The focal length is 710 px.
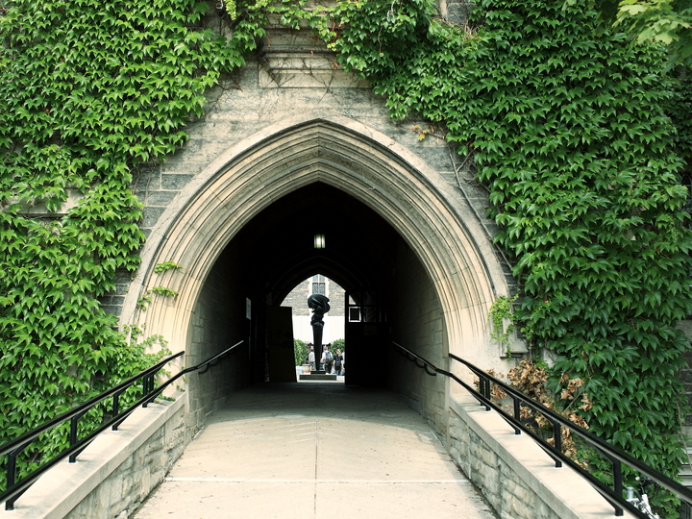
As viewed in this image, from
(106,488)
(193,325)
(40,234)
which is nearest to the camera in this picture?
(106,488)

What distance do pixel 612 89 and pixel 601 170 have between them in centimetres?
89

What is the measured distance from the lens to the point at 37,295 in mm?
7017

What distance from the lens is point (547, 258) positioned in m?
7.27

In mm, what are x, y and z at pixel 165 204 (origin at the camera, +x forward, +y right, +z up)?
(7514, -1921, 589)

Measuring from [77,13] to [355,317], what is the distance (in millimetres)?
12804

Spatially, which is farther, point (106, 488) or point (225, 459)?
point (225, 459)

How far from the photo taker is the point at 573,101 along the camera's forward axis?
24.6 ft

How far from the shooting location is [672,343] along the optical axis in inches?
289

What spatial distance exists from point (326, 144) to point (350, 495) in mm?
3714

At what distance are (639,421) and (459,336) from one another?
1.94 meters

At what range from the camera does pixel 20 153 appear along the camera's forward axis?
733 cm

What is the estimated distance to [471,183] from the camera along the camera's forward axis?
767cm

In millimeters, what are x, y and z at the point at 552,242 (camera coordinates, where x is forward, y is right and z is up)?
(7251, 2063, 170)

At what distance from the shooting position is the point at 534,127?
24.4 feet

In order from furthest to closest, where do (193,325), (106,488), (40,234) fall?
(193,325), (40,234), (106,488)

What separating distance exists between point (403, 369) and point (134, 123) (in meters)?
6.46

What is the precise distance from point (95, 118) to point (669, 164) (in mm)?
5959

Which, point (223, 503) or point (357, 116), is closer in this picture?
point (223, 503)

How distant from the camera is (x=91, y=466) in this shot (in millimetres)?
4929

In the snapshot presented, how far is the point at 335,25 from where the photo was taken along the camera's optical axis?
294 inches

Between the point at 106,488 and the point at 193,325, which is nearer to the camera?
the point at 106,488

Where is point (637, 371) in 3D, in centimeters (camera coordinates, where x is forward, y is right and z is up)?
(734, 293, -113)
